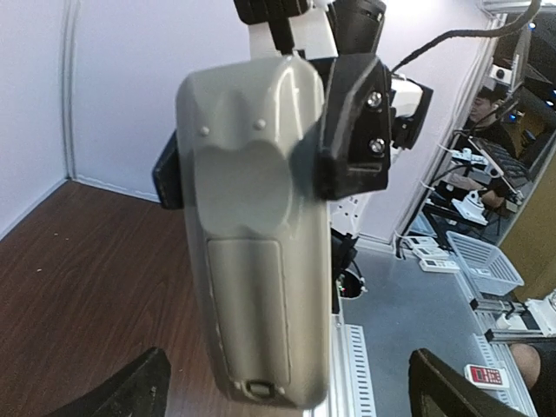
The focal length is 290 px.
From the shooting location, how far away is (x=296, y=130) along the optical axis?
8.1cm

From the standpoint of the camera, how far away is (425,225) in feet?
3.394

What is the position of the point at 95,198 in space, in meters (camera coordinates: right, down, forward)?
(-0.503, -0.049, 0.665)

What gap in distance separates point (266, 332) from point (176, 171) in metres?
0.063

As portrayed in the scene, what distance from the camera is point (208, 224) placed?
0.284 feet

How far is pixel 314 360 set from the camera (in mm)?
94

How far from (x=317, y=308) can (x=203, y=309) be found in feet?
0.127

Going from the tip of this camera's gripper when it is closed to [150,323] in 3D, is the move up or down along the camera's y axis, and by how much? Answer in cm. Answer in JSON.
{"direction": "down", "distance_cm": 12.9}

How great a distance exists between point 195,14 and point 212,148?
2.119 feet

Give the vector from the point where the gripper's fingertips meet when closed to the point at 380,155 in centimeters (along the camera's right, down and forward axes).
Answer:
(4.3, -8.1, 3.7)

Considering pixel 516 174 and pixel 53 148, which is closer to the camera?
pixel 516 174

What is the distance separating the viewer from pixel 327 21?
135mm

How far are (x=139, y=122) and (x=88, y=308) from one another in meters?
0.481

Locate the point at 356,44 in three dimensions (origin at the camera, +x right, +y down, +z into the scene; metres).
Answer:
(0.051, -0.124, 0.182)

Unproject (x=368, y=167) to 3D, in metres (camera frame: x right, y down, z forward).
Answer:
(0.038, -0.023, 0.129)

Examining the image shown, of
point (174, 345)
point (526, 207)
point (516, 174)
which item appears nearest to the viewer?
point (174, 345)

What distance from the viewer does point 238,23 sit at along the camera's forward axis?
1.771ft

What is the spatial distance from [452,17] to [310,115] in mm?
701

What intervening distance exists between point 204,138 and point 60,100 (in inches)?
33.15

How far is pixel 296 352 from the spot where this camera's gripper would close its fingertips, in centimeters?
0.8

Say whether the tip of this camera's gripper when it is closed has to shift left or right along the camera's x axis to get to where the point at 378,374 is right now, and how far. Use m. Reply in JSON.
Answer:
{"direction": "right", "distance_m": 0.169}

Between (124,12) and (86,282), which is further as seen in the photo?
(124,12)

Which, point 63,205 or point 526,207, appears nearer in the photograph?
point 63,205

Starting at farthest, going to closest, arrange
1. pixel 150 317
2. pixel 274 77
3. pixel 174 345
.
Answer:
pixel 150 317 > pixel 174 345 > pixel 274 77

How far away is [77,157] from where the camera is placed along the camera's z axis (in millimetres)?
728

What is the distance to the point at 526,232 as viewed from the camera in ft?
7.240

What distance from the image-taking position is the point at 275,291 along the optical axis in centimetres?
8.7
